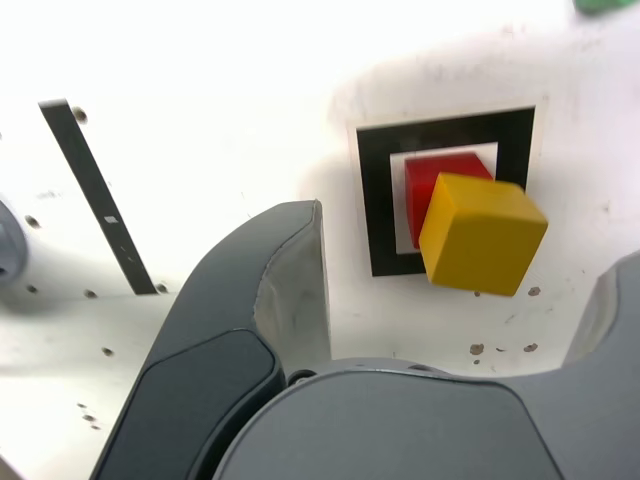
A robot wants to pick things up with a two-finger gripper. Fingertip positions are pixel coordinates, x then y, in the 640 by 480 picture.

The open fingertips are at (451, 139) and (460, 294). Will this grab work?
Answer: Yes

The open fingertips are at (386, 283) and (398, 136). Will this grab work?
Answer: No

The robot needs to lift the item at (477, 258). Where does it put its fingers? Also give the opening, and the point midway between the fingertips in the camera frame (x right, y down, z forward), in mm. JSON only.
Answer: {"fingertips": [[449, 290], [486, 143]], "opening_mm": 83, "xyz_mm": [74, -8, 194]}

